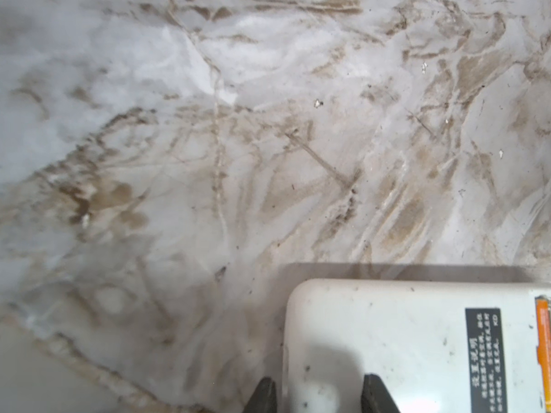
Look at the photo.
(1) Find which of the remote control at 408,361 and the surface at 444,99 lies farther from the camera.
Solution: It would be the surface at 444,99.
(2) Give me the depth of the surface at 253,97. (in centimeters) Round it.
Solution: Around 13 centimeters.
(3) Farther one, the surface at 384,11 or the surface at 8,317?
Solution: Probably the surface at 384,11.
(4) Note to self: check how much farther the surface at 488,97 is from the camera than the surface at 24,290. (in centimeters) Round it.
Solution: The surface at 488,97 is 6 centimeters farther back.
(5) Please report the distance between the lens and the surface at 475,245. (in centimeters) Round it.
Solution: Estimated at 13 centimeters.
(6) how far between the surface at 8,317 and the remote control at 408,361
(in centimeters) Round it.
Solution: 12 centimeters or so.
